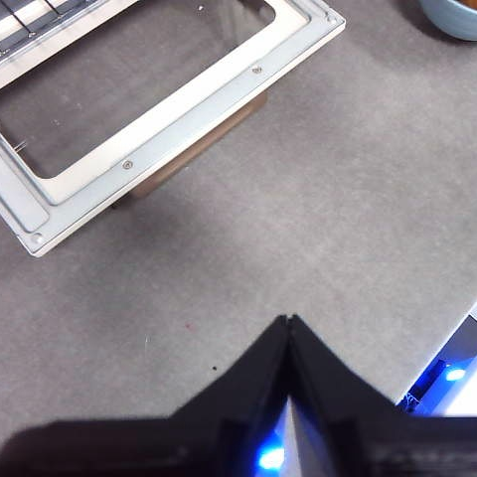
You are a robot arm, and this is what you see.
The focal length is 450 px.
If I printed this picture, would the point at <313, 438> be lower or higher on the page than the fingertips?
Lower.
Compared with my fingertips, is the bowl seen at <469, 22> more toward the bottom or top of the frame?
Top.
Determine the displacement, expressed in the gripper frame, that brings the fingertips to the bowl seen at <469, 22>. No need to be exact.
6 in to the right / 4 in up / 12 in forward.
